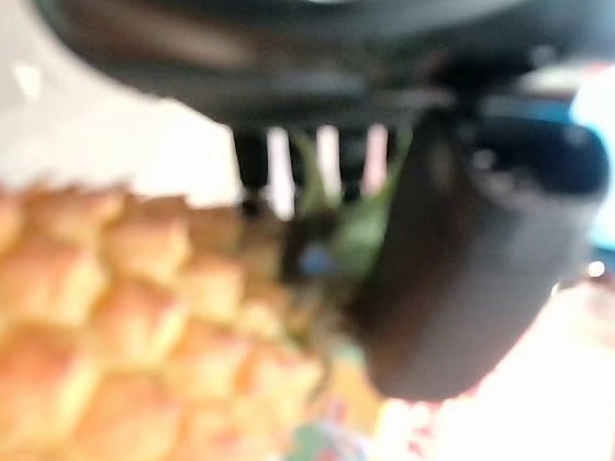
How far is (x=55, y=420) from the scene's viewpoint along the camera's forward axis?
0.067 m

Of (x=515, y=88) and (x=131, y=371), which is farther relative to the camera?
(x=131, y=371)

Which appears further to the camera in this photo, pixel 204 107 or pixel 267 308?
pixel 267 308

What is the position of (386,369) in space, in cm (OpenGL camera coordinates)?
(1.8, -3.3, -7.7)

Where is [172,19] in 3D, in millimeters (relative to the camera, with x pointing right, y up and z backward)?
(-18, 28, -46)

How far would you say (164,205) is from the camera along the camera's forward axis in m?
0.093

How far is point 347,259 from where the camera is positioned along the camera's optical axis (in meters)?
0.094

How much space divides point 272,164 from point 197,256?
62mm

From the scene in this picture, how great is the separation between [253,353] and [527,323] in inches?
2.39

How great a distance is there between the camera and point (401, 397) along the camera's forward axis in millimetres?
81

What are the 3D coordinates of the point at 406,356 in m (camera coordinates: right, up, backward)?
(0.021, -0.027, -0.070)

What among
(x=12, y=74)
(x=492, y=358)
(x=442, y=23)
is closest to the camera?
(x=442, y=23)

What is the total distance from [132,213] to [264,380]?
0.052 metres

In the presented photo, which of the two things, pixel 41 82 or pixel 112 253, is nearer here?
pixel 112 253

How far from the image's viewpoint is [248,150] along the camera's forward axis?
131mm

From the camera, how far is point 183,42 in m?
0.049

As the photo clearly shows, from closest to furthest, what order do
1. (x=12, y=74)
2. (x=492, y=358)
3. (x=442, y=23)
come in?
(x=442, y=23), (x=492, y=358), (x=12, y=74)

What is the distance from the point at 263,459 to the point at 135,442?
31 millimetres

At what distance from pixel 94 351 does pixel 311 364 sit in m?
0.048

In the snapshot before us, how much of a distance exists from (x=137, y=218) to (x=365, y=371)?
0.219 ft

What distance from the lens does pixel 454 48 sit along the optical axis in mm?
48

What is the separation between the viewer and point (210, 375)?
0.080m

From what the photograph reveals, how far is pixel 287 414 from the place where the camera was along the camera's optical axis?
0.087 m
